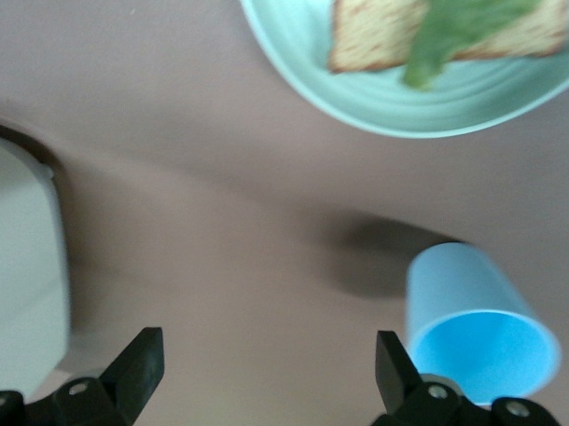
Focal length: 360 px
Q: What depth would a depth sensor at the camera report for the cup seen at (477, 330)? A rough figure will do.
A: 0.25 metres
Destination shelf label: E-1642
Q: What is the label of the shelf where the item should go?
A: The item should go to the shelf labelled E-1642.
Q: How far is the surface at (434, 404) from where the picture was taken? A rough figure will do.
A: 0.10 metres
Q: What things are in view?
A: Plate, bread, green leafy piece, blue cup, pale rounded object, black gripper fingers
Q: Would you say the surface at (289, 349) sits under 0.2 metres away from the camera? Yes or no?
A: No
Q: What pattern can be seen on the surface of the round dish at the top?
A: It has faint concentric rings.
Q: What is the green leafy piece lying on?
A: The slice of bread
